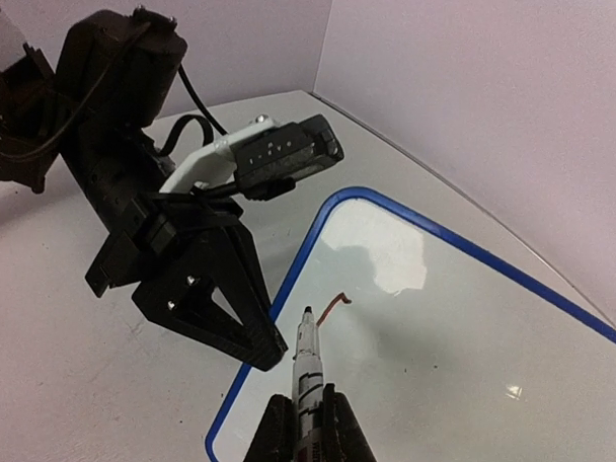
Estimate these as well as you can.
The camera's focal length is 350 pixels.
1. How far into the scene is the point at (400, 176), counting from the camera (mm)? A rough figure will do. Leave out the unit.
558
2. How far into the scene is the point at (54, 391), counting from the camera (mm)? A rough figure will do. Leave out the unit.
222
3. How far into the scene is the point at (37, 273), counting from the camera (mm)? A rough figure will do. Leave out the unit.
299
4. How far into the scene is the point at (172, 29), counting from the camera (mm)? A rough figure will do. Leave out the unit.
173
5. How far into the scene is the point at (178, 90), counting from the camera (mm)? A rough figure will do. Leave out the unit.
577
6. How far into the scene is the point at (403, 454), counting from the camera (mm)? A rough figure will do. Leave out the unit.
155
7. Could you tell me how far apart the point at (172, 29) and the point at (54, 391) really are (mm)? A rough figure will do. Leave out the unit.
294
